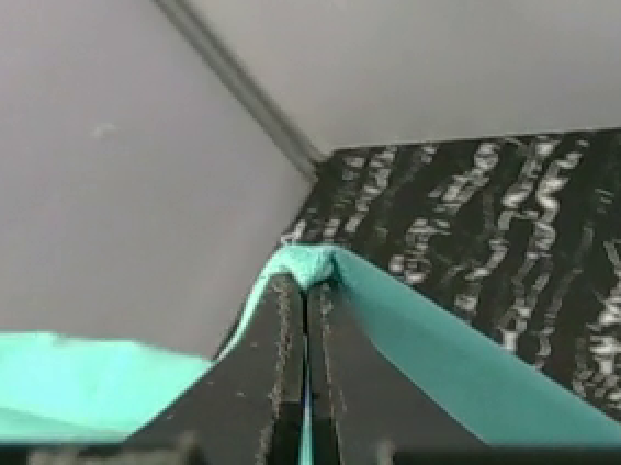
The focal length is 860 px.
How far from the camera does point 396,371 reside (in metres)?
0.099

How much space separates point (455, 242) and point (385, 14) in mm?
266

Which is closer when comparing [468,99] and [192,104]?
[468,99]

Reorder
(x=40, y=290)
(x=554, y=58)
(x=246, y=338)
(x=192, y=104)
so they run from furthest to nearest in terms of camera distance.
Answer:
(x=192, y=104) > (x=40, y=290) > (x=554, y=58) > (x=246, y=338)

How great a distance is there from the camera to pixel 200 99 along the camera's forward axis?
1121 mm

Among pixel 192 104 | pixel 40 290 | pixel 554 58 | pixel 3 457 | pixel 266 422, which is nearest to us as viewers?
pixel 3 457

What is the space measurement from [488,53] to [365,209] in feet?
0.878

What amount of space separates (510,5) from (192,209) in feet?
1.587

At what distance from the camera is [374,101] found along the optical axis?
1089mm

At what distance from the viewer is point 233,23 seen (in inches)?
42.43

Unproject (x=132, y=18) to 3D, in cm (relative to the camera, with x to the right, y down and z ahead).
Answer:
(-21.8, -26.3, 104.2)

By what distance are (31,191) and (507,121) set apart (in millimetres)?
553

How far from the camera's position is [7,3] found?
93.1cm

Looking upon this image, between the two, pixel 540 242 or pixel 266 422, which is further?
pixel 540 242

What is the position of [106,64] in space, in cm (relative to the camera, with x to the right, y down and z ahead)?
(-24.4, -20.2, 102.0)

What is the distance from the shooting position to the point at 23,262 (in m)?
0.954

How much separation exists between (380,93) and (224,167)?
0.776ft

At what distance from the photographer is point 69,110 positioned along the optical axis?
0.988 meters

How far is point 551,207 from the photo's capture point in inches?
35.82

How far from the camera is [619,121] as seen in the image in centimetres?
92.0

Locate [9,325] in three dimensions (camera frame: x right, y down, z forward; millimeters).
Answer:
(-328, 101, 946)

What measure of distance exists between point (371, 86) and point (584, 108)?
26.5 centimetres

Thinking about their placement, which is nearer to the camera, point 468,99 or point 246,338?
point 246,338
